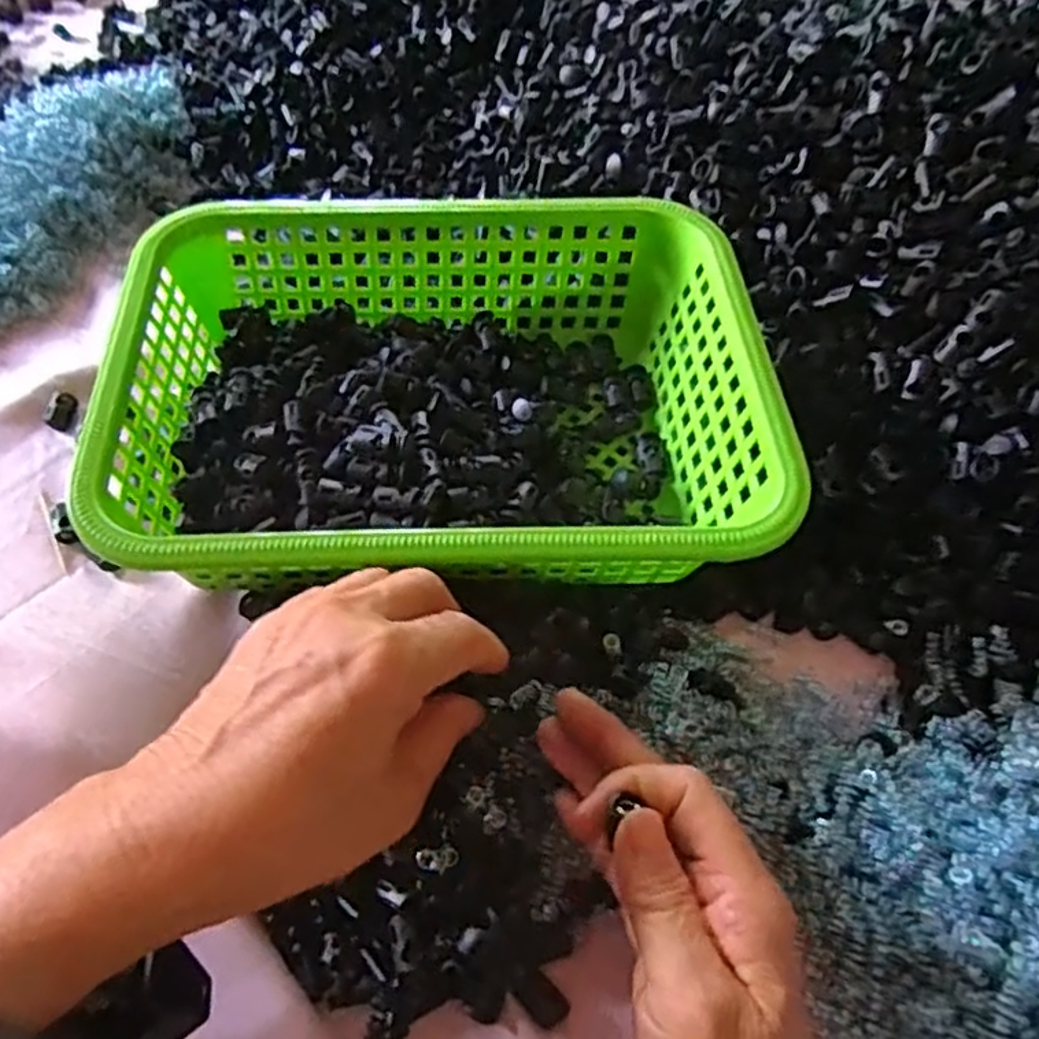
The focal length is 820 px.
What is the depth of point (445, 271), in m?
0.366
